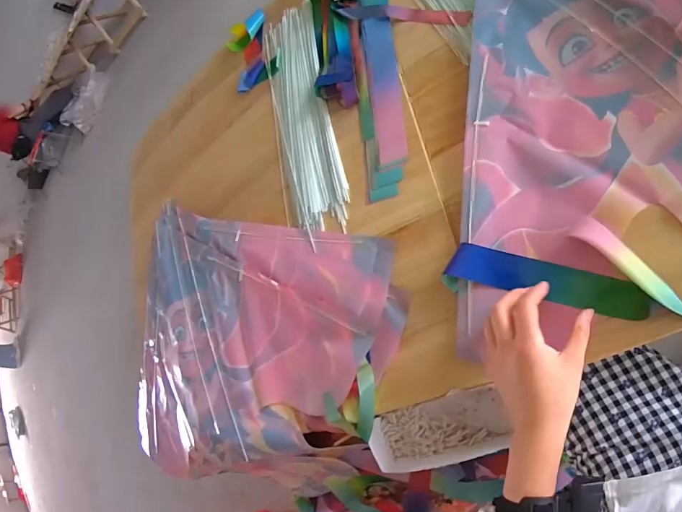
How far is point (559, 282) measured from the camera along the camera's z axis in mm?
402

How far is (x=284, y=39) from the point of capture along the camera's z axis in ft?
2.284

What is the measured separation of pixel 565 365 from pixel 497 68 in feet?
1.110

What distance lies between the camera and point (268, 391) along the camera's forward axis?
62.7 centimetres

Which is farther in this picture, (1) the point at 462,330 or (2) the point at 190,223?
(2) the point at 190,223

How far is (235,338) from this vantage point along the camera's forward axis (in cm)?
66.7

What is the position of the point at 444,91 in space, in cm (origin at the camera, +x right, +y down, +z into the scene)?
(11.5, -20.3, 51.0)

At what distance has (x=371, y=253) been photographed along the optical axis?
21.25 inches

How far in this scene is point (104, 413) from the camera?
1.855m

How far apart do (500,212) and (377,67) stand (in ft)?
0.898

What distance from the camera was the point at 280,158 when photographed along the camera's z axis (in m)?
0.664

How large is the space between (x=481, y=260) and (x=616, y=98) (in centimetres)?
23.2

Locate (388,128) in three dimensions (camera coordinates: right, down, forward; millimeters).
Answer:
(54, -160, 545)

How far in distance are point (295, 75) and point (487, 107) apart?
331 mm

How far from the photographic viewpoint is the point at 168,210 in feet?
2.738

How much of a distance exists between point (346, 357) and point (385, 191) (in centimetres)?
20.5

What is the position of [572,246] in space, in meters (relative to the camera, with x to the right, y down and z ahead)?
(0.226, -0.012, 0.396)

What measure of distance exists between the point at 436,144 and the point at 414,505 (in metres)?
0.595

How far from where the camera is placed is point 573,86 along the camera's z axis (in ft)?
1.348
